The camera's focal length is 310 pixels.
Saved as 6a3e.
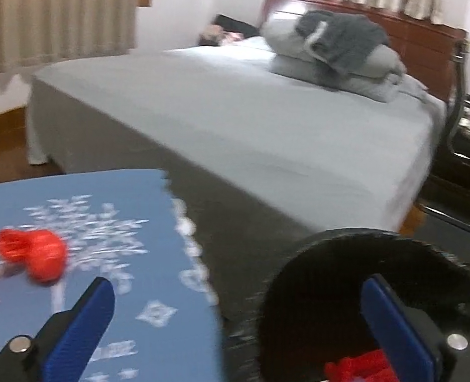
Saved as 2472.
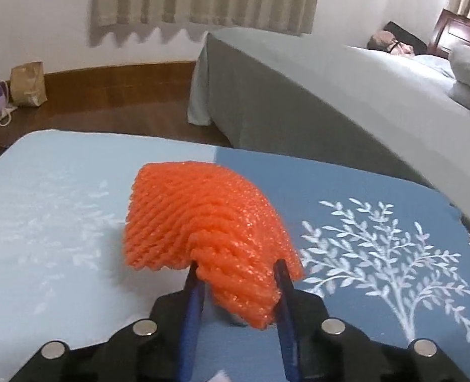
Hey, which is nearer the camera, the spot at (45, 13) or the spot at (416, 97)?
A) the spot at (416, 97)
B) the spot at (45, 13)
A) the spot at (416, 97)

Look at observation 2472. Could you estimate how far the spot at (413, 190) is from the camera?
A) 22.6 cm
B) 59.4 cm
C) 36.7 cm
C) 36.7 cm

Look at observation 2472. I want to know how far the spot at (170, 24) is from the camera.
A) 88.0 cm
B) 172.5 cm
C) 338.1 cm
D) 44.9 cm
B) 172.5 cm

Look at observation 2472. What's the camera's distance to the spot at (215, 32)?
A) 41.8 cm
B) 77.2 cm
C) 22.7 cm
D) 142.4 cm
D) 142.4 cm

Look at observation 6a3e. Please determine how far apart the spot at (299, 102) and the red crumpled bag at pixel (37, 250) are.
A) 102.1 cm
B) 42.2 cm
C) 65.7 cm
A) 102.1 cm

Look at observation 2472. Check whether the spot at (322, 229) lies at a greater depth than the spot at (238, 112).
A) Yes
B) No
B) No

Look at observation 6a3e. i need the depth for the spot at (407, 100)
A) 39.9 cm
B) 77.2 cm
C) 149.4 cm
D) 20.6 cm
C) 149.4 cm

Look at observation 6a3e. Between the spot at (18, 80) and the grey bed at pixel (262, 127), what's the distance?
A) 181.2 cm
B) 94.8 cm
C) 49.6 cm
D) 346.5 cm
A) 181.2 cm

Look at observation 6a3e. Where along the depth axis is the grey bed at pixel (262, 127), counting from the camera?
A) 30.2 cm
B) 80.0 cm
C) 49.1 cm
B) 80.0 cm

